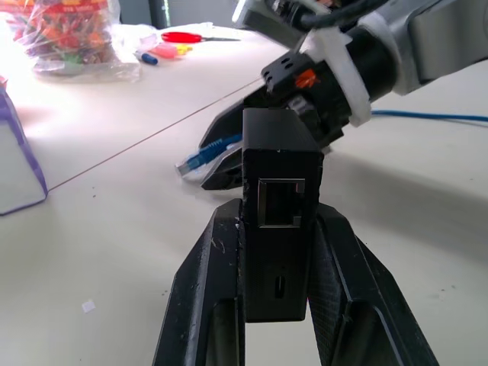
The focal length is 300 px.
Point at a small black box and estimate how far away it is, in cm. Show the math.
Location: (278, 221)
Opposite edges: (242, 215), (315, 215)
Size in pixels = 315 - 242 = 73 px
Actual size ≈ 1.9 cm
Distance from the camera = focal length · actual size / size in pixels = 300 · 1.9 / 73 = 7.8 cm
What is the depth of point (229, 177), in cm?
18.5
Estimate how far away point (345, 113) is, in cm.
16.5
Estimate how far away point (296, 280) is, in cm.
8.4
